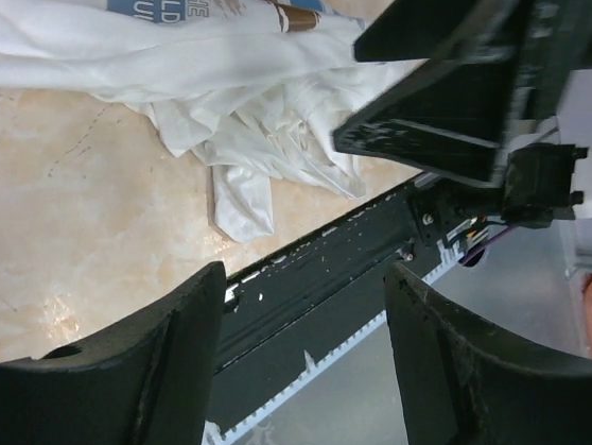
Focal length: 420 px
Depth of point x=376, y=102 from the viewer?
It's 18.5cm away.
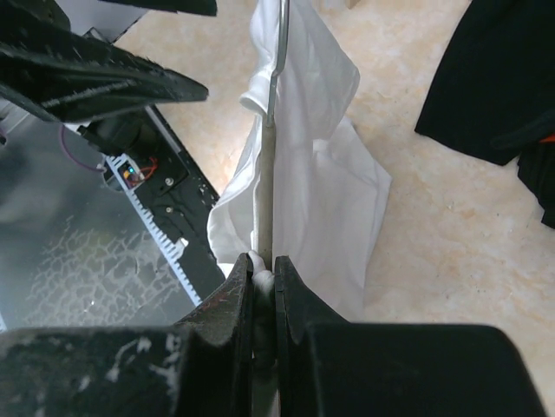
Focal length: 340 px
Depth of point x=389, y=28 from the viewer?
It's 55.2cm away.
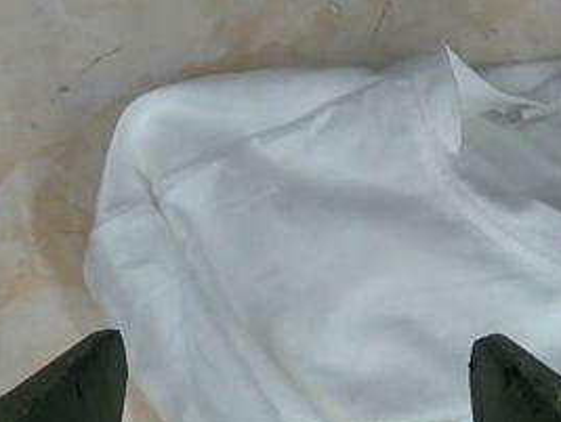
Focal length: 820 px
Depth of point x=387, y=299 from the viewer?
It's 29.4cm away.
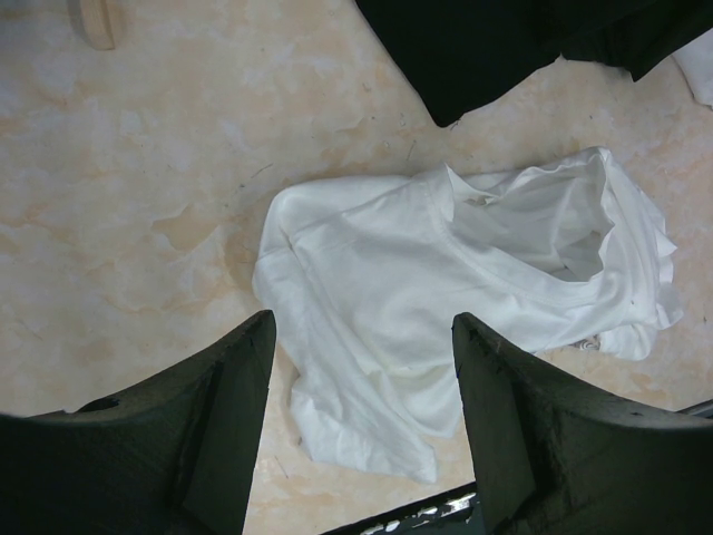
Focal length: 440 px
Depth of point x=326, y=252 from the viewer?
It's 29.1cm away.
